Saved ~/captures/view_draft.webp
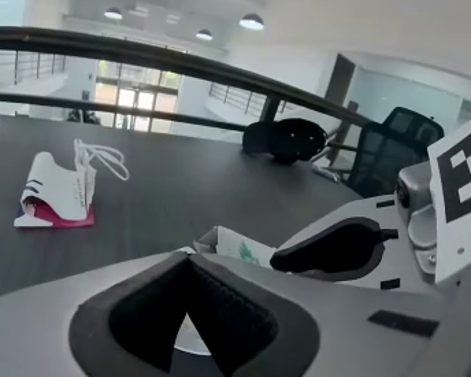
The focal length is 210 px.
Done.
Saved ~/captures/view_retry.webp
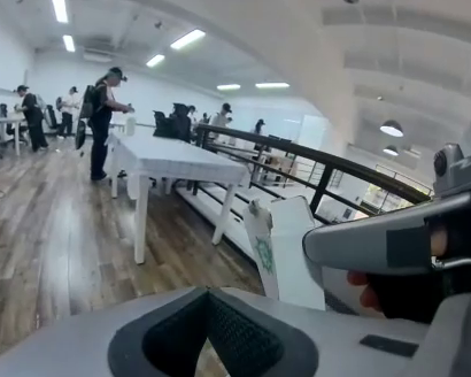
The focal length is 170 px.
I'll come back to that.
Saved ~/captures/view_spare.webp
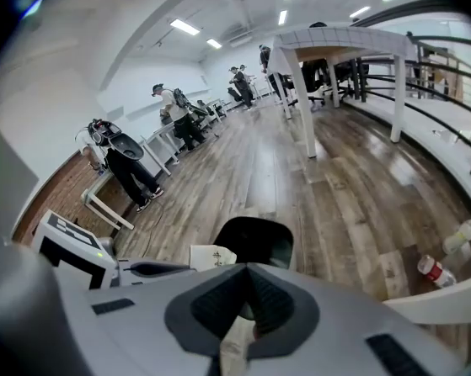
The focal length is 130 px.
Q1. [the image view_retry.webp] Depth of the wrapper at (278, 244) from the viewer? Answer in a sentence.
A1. The wrapper at (278, 244) has a depth from the camera of 5.1 inches.

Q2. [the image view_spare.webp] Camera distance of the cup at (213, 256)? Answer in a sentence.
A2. The distance from the camera to the cup at (213, 256) comes out to 7.5 inches.

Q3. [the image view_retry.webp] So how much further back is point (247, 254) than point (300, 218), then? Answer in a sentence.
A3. Behind point (300, 218), at a greater camera distance, sits point (247, 254), by 50.0 inches.

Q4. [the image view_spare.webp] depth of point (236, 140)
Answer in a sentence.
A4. The z-distance from the camera to point (236, 140) is 68.4 inches.

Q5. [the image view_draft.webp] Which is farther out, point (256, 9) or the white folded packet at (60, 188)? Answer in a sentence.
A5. Of point (256, 9) and the white folded packet at (60, 188), the more remote from the camera is point (256, 9).

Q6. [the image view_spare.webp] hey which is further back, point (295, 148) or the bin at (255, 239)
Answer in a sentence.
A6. From the camera's viewpoint, the farther of point (295, 148) and the bin at (255, 239) is point (295, 148).

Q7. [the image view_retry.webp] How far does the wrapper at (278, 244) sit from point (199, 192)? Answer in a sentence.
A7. The distance from point (199, 192) to the wrapper at (278, 244) is 86.2 inches.

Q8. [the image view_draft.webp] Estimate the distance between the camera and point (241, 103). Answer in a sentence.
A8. From the lens, point (241, 103) is about 226.3 inches away.

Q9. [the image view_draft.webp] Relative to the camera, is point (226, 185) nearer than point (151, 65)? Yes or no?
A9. Yes.

